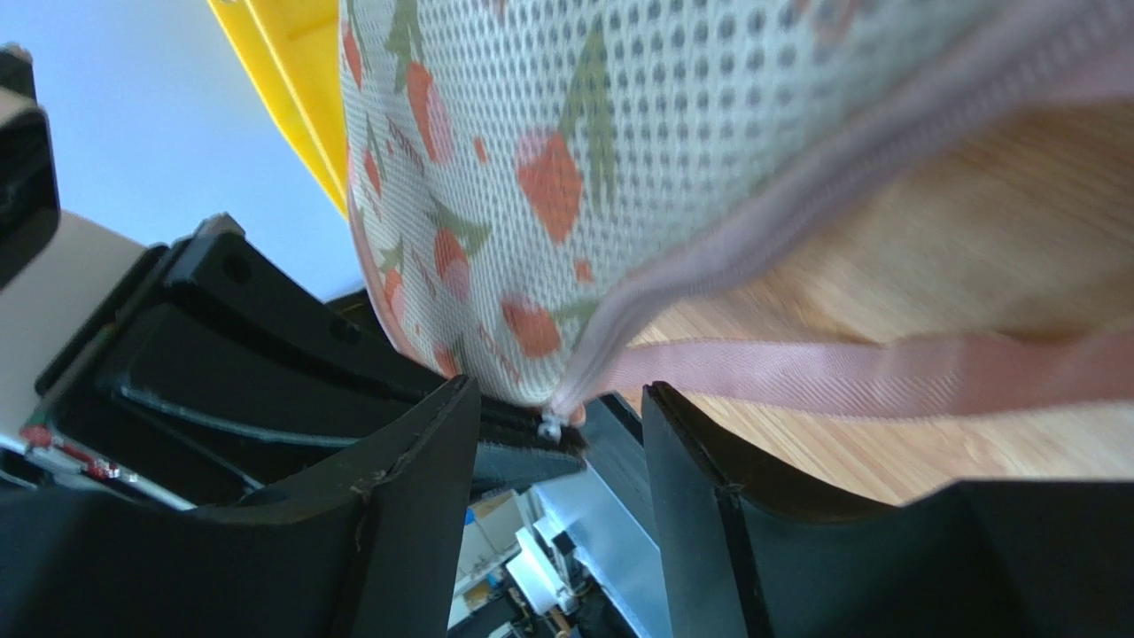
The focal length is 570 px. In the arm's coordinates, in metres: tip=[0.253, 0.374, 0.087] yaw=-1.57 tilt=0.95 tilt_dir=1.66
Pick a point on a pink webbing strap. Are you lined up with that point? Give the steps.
Pink webbing strap: pixel (959, 375)
Spot straight below the gripper: (583, 366)
Gap right in the image ≈ 0.061 m
Gap up in the image ≈ 0.016 m
Image right, in the arm's axes = (cos(yaw), sin(yaw)) = (cos(-1.57), sin(-1.57)) = (0.001, -1.000)
Image up, in the arm's axes = (-sin(yaw), cos(yaw)) = (1.000, 0.001)
Move = gap right × image right + gap up × image up = 0.061 × (0.001, -1.000) + 0.016 × (1.000, 0.001) = (0.016, -0.061) m
New position = tip + move = (0.253, 0.374) + (0.016, -0.061) = (0.269, 0.313) m
Length of the move = √(0.016² + (-0.061)²) = 0.063 m
Lined up (within 0.02 m)? 0.063 ≥ 0.02, so no
